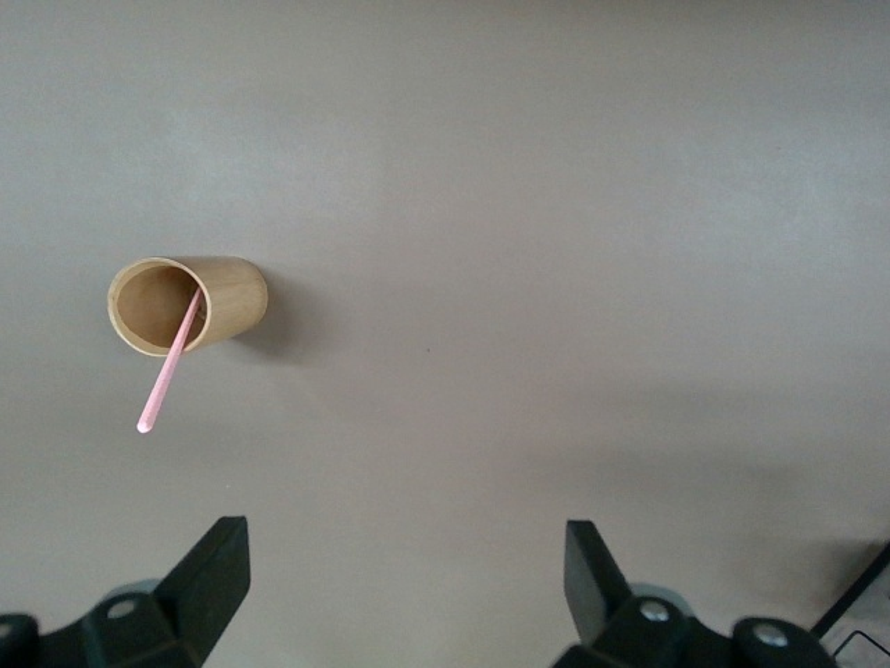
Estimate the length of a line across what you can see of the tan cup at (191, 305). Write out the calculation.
True size ≈ 13.8 cm
Edge pixels: (109, 308), (266, 304)
Size in the image = √((266 − 109)² + (308 − 304)²) = 157 px
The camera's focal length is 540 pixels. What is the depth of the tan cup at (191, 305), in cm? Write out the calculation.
Depth = focal length × true size / size in the image = 540 × 13.8 / 157 = 47.5 cm
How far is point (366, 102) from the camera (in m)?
0.511
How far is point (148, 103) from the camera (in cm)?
51.8
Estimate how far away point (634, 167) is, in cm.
51.3
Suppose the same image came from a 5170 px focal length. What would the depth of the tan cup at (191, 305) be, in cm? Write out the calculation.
Depth = focal length × true size / size in the image = 5170 × 13.8 / 157 = 454.4 cm
